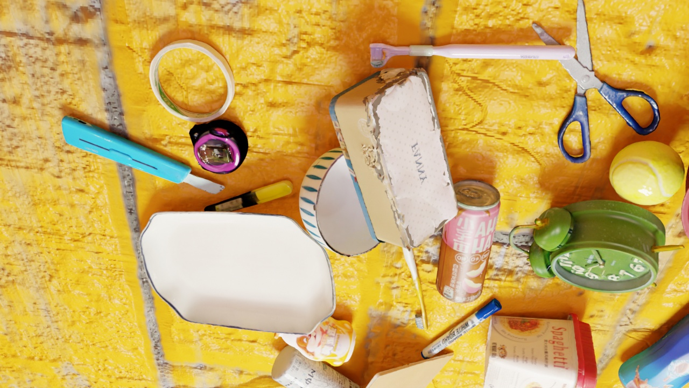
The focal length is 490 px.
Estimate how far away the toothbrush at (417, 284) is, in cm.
64.6
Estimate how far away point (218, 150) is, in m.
0.52
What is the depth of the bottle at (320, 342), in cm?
68.5
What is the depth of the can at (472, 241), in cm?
57.6
